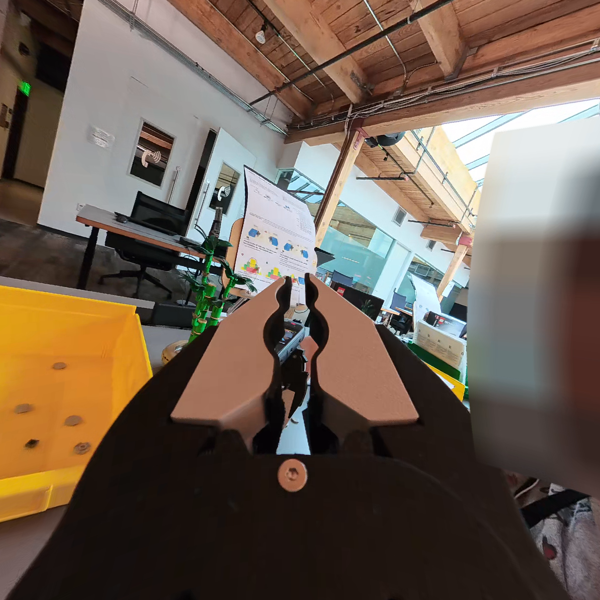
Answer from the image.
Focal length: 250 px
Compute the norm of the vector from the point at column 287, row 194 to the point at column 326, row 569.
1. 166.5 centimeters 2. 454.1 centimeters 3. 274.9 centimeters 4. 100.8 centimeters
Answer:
4
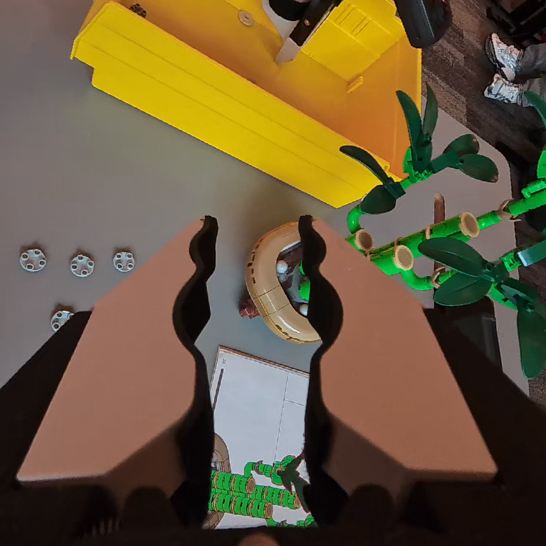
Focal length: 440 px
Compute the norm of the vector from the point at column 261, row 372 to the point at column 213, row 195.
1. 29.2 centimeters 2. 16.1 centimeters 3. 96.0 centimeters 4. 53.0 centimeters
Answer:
2
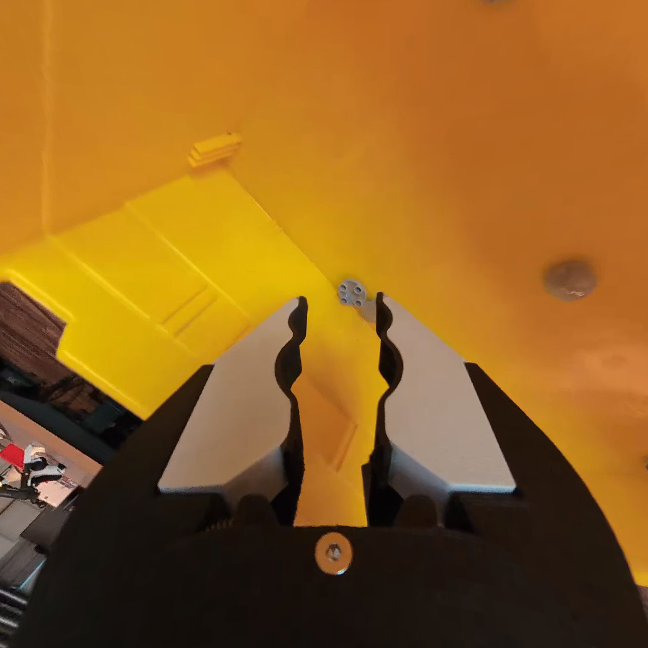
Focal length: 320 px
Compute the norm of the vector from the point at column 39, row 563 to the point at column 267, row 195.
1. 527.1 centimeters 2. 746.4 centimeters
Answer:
2
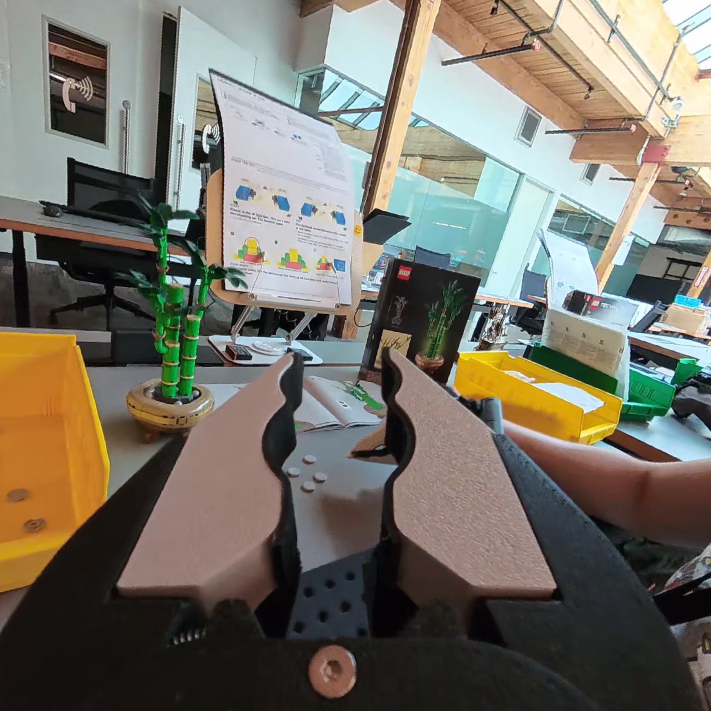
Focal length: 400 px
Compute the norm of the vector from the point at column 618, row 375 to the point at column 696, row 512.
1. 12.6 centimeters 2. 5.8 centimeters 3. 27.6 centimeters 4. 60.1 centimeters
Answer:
4
